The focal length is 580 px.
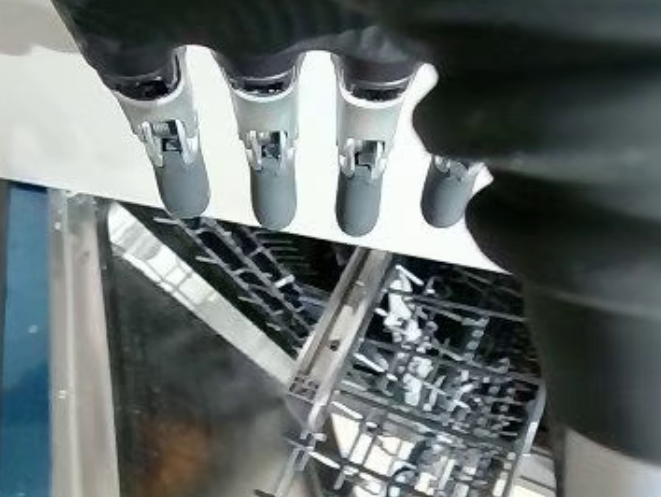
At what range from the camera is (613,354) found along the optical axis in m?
0.07

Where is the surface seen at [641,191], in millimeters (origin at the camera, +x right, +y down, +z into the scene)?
(29, -5, 58)

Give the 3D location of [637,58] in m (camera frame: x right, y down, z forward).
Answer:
(0.026, -0.016, 0.054)

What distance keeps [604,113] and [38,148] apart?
0.57 m

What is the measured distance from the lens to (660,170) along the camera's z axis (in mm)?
56

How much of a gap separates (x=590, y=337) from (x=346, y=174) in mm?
115

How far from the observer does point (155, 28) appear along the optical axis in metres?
0.10

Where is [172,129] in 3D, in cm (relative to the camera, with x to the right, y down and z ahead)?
(-4.0, -3.0, 15.2)

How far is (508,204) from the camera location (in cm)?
7.2

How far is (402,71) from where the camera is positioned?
12.7 cm

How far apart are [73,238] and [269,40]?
1.692 feet

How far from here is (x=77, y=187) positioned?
592 mm

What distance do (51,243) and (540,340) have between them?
55.6 centimetres

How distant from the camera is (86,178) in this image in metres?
0.56

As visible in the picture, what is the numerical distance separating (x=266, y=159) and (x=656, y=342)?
125mm

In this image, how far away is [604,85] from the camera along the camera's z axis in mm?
55

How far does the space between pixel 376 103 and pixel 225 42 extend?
5.3 cm

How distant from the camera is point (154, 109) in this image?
140mm
